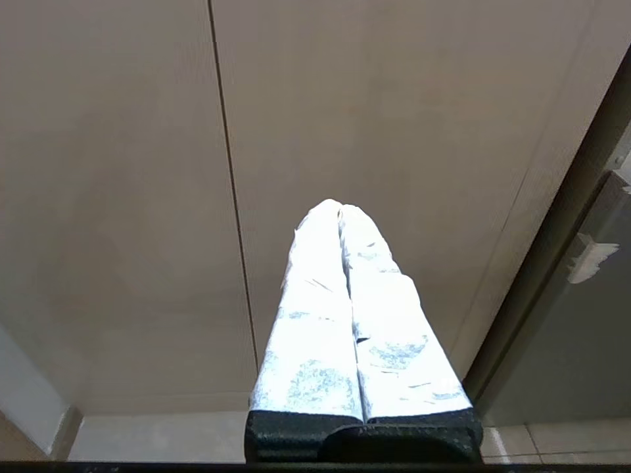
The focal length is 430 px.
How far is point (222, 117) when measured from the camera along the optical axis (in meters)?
0.580

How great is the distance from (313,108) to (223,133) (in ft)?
0.421

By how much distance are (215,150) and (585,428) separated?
1203 mm

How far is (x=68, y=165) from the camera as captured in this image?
60.5 cm

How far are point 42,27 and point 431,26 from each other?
0.451 metres

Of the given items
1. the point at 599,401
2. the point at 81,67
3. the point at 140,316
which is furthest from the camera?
the point at 599,401

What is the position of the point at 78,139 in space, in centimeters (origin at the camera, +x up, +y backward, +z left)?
(13.4, -57.8, 32.7)

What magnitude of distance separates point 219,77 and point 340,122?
6.81 inches

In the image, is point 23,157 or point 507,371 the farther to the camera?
point 507,371

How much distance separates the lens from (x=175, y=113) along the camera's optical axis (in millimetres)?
568

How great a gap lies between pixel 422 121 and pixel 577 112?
0.223 meters

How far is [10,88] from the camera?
1.705 feet

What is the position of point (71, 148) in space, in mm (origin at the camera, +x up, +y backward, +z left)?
(124, -587, 342)

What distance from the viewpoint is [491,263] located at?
843 millimetres

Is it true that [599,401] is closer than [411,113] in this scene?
No

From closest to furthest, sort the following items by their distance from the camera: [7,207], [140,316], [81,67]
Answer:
[81,67], [7,207], [140,316]

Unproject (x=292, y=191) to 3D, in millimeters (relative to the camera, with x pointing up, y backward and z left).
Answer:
(73, -682, 39)

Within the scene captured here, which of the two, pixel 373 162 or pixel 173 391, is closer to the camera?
pixel 373 162

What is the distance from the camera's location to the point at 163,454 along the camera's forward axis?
3.629ft

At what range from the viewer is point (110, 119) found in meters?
0.564

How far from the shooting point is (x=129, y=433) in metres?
1.146

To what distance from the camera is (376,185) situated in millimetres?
688

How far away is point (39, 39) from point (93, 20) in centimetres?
7.0
